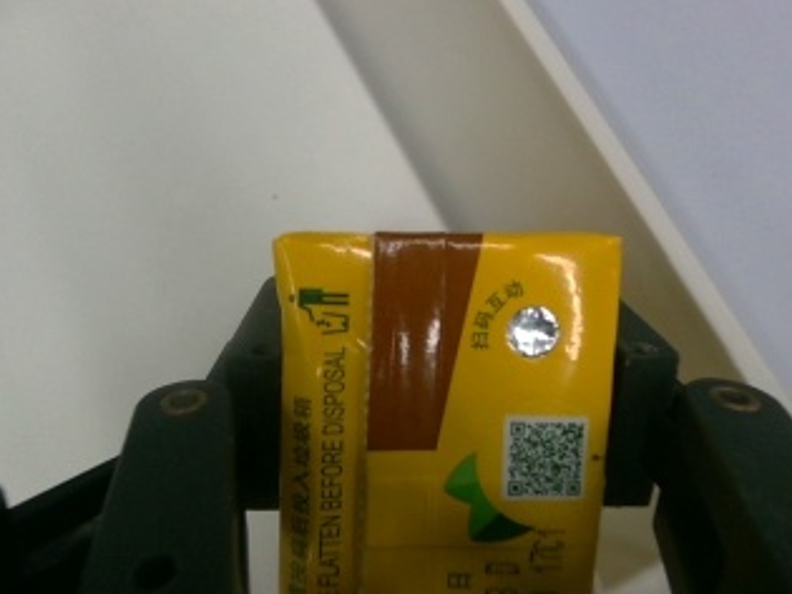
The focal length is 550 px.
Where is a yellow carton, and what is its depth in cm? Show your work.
Position in the image: (451, 328)
Opposite edges: (285, 414), (607, 414)
Size in pixels = 607 - 285 = 322 px
Physical size ≈ 4.3 cm
Depth = focal length × physical size / size in pixels = 550 × 4.3 / 322 = 7.3 cm
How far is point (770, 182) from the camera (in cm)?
18.8
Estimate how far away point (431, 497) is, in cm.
7.3
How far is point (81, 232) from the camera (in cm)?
18.9
